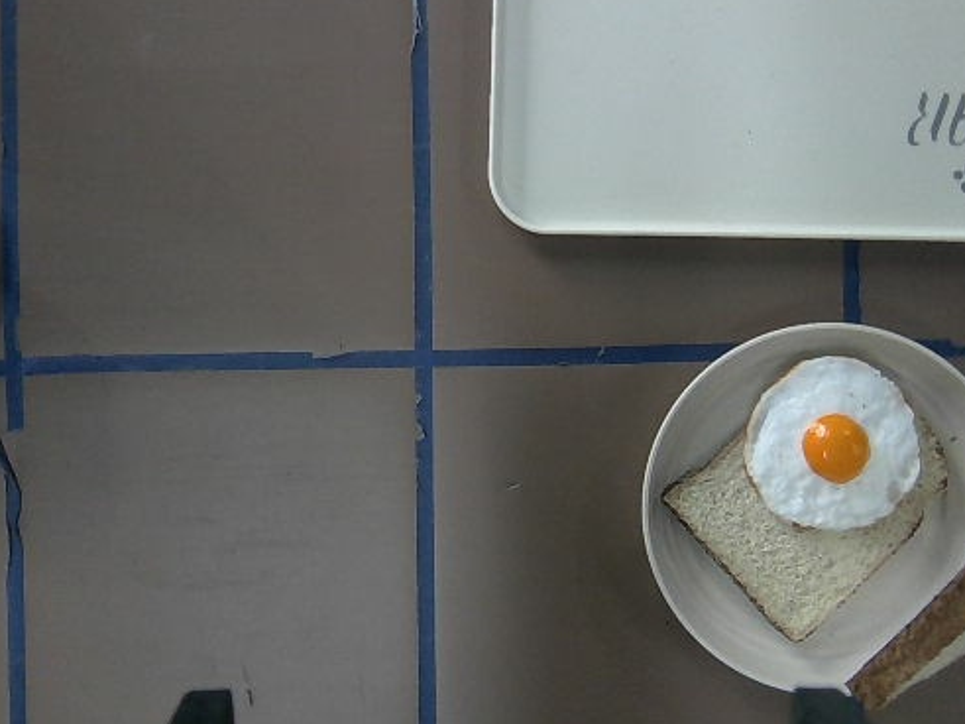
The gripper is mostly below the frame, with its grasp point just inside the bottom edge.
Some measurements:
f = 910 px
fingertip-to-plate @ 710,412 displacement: 0.14 metres right; 0.00 metres up; 0.34 metres forward
